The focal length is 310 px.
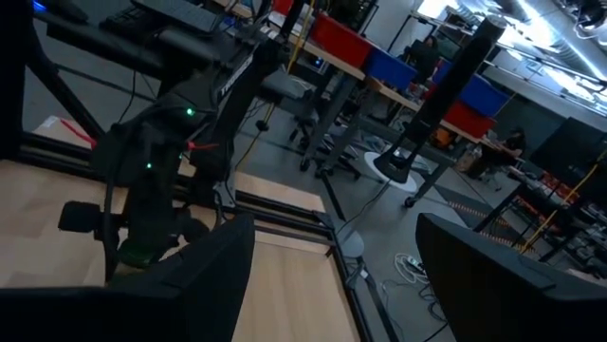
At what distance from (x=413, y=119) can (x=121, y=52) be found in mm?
1506

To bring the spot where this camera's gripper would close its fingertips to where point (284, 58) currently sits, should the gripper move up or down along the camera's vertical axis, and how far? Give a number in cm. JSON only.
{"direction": "up", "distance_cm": 23.2}

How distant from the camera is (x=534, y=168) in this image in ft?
8.590

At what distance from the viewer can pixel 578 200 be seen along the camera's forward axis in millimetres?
2133

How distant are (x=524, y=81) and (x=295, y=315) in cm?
656.4

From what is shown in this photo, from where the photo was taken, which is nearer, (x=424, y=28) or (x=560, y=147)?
(x=560, y=147)

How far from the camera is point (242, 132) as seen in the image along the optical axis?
2838 millimetres

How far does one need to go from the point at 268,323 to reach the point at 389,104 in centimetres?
280.6

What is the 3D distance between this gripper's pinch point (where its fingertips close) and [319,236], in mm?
756

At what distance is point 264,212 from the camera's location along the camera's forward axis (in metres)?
0.804

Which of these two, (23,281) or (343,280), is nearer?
(23,281)

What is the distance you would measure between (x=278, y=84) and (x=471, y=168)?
17.223ft

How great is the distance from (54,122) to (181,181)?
31.3cm

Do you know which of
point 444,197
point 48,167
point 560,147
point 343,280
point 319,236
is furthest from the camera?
point 444,197

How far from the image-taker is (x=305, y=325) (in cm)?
43.2

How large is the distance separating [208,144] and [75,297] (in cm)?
61.9

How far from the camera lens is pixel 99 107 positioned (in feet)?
7.127

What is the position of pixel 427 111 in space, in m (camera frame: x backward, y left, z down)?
(-1.790, -0.702, -0.352)

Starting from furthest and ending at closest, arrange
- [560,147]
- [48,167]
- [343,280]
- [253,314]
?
[560,147] → [343,280] → [48,167] → [253,314]

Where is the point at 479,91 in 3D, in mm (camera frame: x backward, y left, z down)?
(-2596, -1464, -681)

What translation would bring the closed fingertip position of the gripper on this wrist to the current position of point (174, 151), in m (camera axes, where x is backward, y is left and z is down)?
(-0.306, 0.189, -0.046)

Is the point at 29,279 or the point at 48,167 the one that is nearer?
the point at 29,279

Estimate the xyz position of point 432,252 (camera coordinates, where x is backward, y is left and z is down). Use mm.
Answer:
(-94, -39, 24)

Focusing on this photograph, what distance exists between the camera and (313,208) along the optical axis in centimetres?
94.4

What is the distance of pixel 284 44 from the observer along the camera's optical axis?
57.5 cm

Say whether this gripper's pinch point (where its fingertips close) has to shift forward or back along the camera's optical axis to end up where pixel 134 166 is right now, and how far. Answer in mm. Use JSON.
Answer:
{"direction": "forward", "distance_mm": 241}

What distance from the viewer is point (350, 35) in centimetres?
246.4
